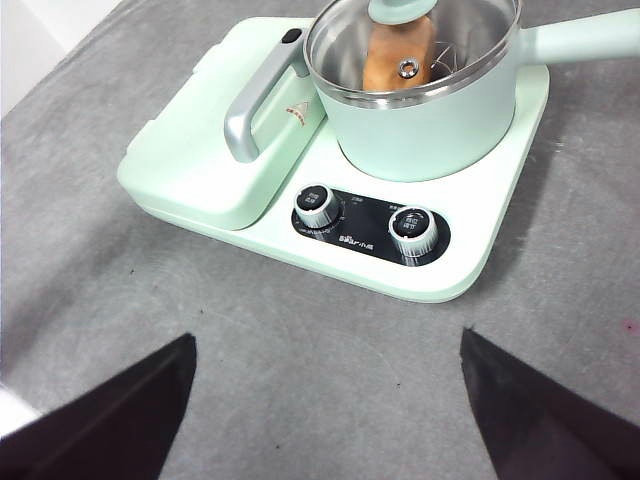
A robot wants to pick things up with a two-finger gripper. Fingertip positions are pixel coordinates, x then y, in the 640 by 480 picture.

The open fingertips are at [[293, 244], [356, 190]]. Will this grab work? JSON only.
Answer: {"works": false, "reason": "blocked"}

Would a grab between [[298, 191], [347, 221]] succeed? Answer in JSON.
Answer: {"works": true}

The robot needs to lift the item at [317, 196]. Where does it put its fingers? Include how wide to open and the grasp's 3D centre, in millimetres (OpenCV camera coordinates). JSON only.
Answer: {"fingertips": [[298, 185], [343, 236]], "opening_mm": 75, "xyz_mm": [-7, -25, 374]}

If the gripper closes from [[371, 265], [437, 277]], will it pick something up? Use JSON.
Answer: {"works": false, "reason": "misses"}

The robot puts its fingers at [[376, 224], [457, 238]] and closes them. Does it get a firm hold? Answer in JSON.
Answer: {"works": true}

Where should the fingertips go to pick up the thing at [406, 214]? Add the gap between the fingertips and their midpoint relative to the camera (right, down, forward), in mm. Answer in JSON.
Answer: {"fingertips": [[378, 243], [453, 224]], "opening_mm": 55, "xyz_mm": [64, -3, 333]}

